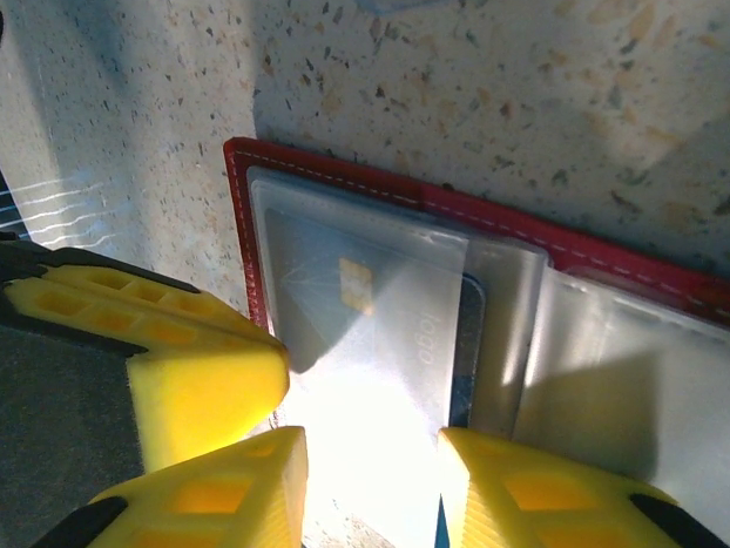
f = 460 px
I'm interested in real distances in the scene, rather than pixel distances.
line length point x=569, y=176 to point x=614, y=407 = 0.034 meters.
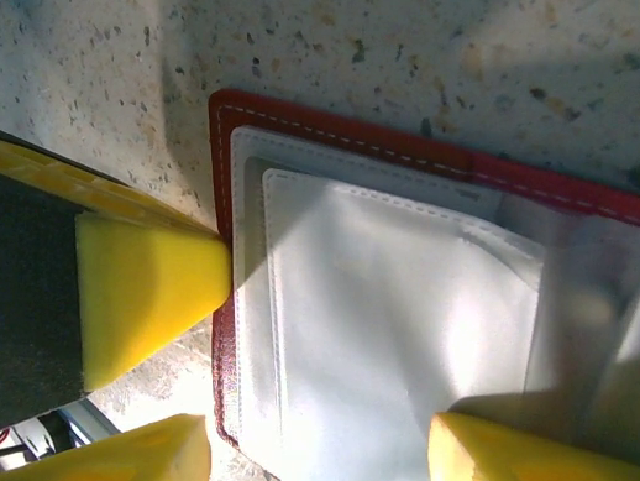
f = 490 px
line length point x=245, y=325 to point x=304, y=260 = 0.033 meters.
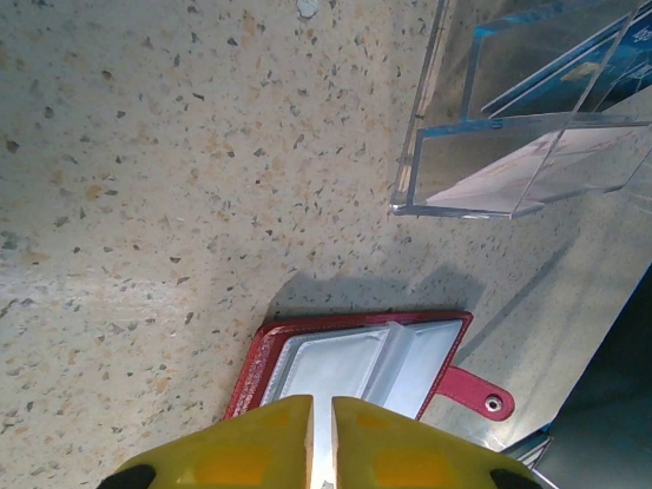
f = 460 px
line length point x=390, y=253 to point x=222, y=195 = 0.089 meters.
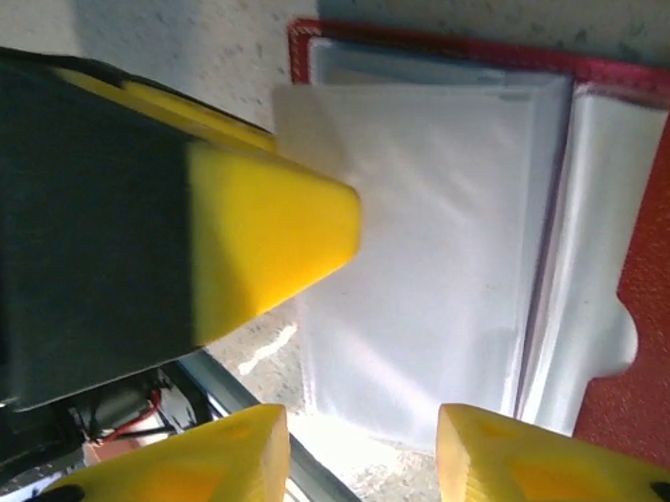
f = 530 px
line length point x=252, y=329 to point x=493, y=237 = 0.171 meters.
